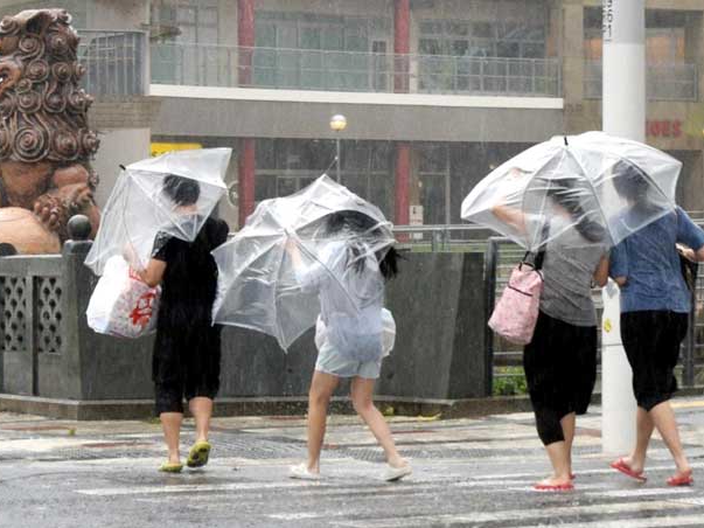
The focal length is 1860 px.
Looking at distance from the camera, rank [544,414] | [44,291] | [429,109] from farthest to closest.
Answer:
[429,109]
[44,291]
[544,414]

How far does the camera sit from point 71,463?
11.9 m

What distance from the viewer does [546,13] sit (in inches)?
2234

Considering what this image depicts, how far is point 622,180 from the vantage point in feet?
34.9

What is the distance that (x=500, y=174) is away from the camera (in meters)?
10.6

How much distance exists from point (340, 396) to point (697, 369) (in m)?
4.84

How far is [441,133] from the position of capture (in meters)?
54.0

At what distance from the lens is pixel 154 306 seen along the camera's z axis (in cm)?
1156

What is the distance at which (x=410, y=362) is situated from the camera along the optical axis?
1589cm

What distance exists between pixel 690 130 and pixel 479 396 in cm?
4194

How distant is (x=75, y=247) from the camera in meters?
15.3

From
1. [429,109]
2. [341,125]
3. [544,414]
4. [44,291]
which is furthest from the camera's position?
[429,109]

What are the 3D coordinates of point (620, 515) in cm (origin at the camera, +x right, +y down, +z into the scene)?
(133, 124, 922)

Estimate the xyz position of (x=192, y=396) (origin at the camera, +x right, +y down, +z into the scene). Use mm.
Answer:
(-986, 817, 11495)

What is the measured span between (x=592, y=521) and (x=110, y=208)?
13.5 feet

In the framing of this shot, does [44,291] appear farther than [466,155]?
No

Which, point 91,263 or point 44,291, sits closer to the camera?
point 91,263

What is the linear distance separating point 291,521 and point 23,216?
10.9 m

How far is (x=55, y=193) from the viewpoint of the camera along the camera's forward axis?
1938 cm

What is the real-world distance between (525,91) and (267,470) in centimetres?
4389

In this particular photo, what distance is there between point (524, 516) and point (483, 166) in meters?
47.2

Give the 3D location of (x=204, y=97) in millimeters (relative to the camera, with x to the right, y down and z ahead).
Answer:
(-3942, -4458, 49951)

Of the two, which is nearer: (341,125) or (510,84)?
(341,125)
